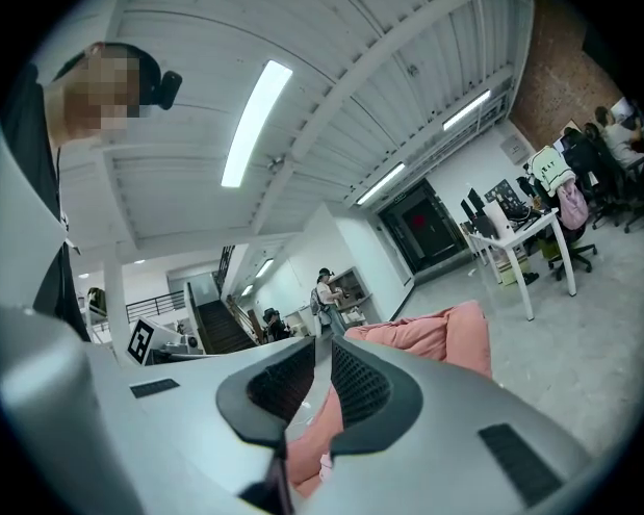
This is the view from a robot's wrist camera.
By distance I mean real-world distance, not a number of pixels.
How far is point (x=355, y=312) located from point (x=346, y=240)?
1.45 meters
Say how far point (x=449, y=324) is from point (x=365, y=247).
3.26 meters
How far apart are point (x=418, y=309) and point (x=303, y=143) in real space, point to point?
3.52 meters
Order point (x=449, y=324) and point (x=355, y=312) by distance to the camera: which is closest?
point (x=449, y=324)
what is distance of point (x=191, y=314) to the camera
3.35 meters
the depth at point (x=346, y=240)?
3.22 meters
